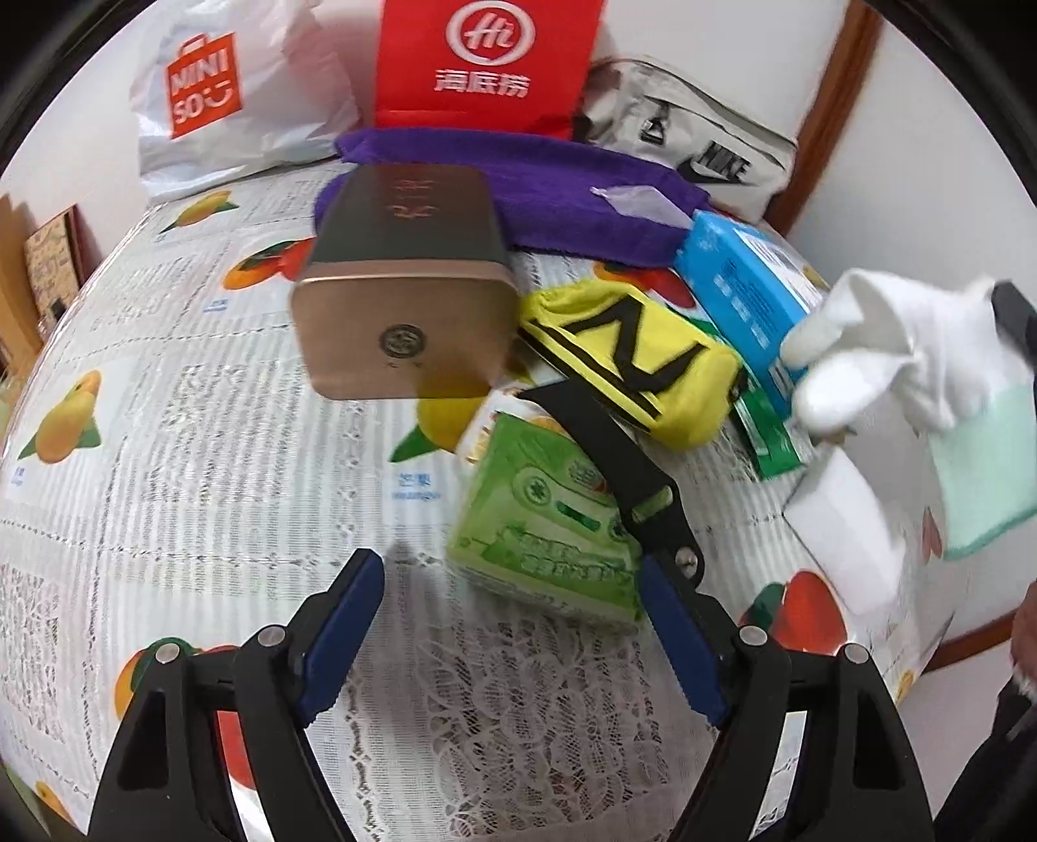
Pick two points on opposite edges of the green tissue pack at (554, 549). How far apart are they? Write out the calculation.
Real span ≈ 5.0 cm
Endpoints: (535, 604), (588, 458)
Span in the image = √((588 - 535)² + (604 - 458)²) = 155 px
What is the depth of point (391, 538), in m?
0.132
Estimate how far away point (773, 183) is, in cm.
39.2
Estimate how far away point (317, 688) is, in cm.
6.3
